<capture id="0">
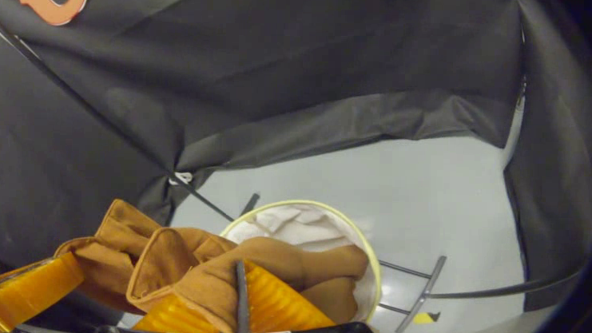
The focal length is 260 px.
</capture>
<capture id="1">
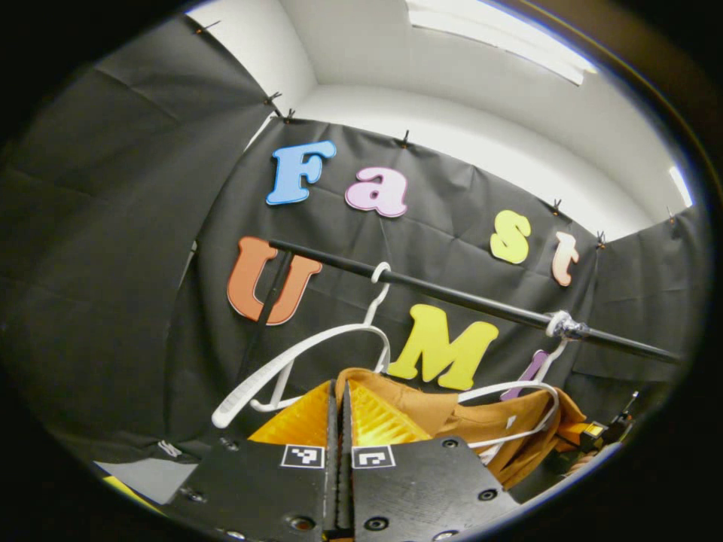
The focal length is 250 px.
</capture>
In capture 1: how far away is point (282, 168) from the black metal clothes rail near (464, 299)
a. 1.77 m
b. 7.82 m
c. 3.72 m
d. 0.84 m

d

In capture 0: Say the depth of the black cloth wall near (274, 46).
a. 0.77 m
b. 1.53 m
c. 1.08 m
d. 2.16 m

a

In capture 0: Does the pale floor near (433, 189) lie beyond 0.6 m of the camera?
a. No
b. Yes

b

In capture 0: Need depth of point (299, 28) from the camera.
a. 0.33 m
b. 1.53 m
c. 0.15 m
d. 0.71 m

d

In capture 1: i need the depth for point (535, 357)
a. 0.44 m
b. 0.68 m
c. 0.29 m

b

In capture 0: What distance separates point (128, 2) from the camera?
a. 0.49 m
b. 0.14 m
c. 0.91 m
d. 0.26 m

a

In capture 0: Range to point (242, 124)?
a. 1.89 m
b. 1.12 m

b

